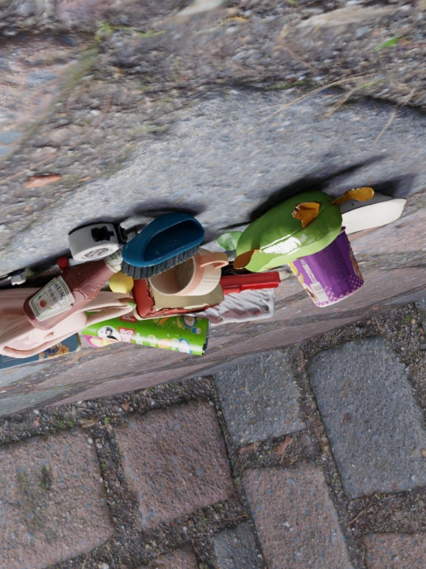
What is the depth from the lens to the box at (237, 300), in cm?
141.9
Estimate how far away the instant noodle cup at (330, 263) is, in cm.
114.8
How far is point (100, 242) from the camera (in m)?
0.944
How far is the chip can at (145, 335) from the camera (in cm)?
131.9
